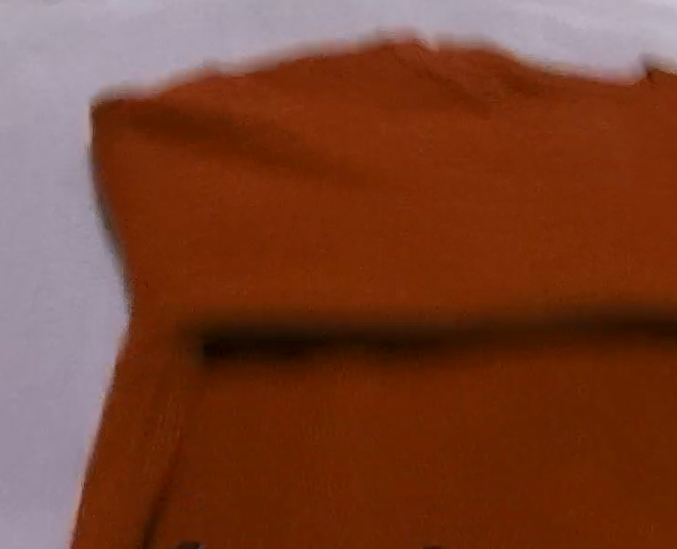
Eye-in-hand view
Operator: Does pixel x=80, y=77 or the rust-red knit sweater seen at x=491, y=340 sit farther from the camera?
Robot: Pixel x=80, y=77.
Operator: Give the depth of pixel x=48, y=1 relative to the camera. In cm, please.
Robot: 44.9 cm.
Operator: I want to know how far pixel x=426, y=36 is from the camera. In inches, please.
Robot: 16.3 in.
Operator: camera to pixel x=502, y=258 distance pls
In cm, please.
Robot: 24.2 cm.
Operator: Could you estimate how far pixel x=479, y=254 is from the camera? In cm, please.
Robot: 24.3 cm.
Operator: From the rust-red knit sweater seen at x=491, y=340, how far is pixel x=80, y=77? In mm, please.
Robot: 271 mm.
